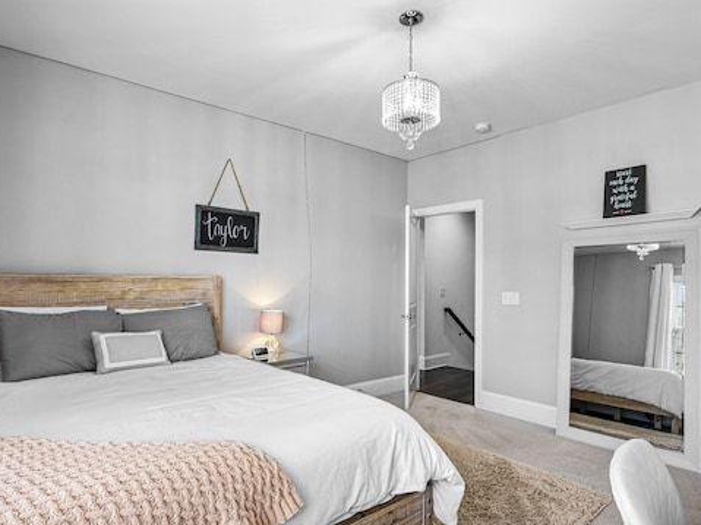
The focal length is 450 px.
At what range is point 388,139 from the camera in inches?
179

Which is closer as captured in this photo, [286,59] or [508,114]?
[286,59]

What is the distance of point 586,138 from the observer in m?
3.84

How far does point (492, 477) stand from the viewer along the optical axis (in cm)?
285

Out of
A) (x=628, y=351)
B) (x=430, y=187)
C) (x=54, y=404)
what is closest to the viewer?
(x=54, y=404)

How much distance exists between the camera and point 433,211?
4.94 m

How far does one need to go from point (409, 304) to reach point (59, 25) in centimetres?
332

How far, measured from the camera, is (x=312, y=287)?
14.3 ft

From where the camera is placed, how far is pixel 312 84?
329 cm

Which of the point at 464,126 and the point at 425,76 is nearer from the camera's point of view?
the point at 425,76

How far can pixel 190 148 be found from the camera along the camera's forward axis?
355 centimetres

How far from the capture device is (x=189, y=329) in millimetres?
3039

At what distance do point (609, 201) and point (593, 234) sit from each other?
0.29 metres

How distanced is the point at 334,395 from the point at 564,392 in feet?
8.30

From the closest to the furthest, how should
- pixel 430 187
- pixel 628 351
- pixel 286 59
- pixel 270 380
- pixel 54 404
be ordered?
pixel 54 404, pixel 270 380, pixel 286 59, pixel 628 351, pixel 430 187

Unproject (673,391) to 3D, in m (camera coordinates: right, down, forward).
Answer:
(2.31, 0.92, 3.31)

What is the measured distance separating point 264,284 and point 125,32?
2170 mm

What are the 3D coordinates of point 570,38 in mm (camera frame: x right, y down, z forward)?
(1284, -1315, 2695)

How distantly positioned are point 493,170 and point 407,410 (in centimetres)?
247

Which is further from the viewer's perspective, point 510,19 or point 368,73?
point 368,73

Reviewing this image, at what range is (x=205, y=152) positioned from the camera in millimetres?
3632

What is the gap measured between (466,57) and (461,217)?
13.1 ft

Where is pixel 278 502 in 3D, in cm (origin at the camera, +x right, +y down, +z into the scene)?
(-23, 75, 138)
